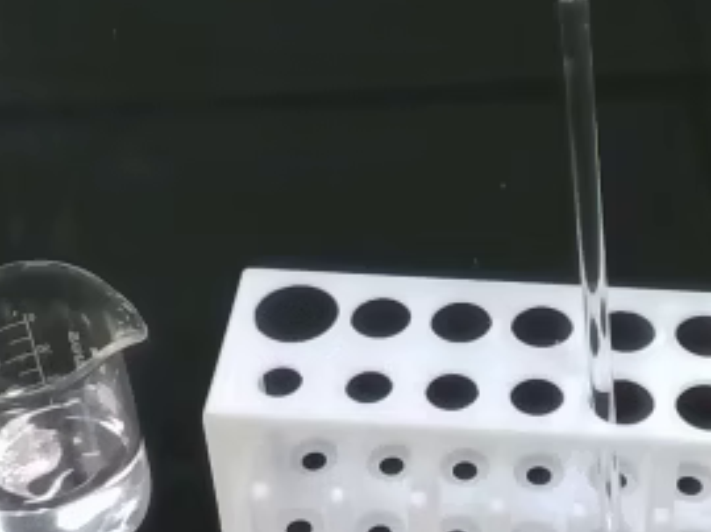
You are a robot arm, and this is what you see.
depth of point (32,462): 23 inches.
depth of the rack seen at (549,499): 21 inches.
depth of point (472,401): 22 inches.
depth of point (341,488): 21 inches.
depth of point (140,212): 29 inches.
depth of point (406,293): 23 inches.
